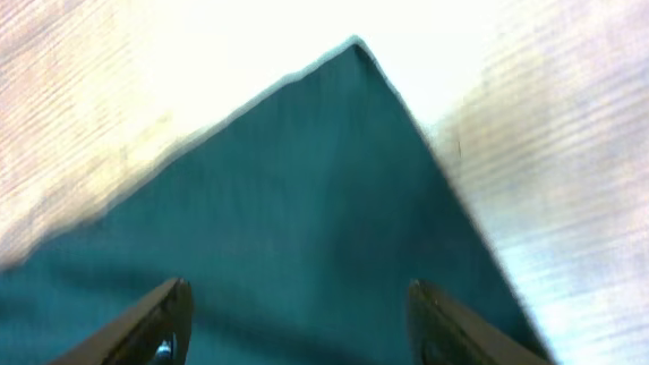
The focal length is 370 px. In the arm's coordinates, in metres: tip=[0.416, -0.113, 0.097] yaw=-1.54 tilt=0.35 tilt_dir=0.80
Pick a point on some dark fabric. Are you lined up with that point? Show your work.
Dark fabric: at (301, 214)
Spot straight below the gripper: (346, 196)
Gap right in the picture ≈ -0.024 m
Gap up in the picture ≈ -0.012 m
Picture right, in the arm's axes = (cos(yaw), sin(yaw)) = (cos(-1.54), sin(-1.54)) = (0.031, -1.000)
Picture up, in the arm's axes = (-sin(yaw), cos(yaw)) = (1.000, 0.031)
Move = gap right * picture right + gap up * picture up = -0.024 * (0.031, -1.000) + (-0.012) * (1.000, 0.031) = (-0.013, 0.024) m
Goal = tip + move = (0.416, -0.113) + (-0.013, 0.024) = (0.403, -0.089) m
Length of the move = sqrt((-0.013)^2 + 0.024^2) = 0.027 m
Lined up (within 0.02 m)? 0.027 >= 0.02, so no
